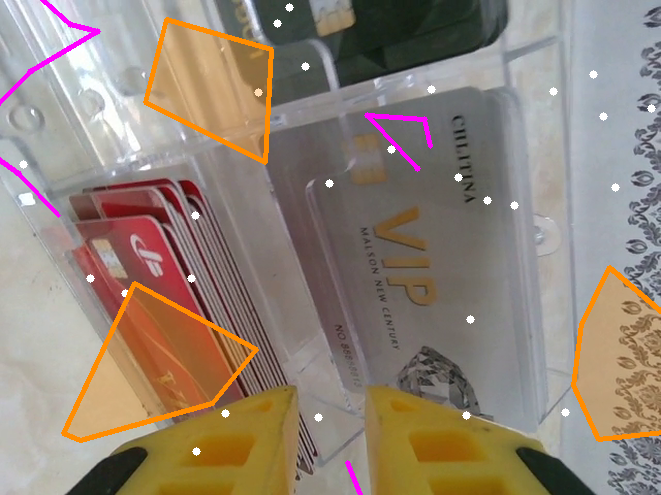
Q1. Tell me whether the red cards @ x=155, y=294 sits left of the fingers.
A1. Yes.

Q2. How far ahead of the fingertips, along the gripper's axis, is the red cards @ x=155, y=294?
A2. About 0.014 m.

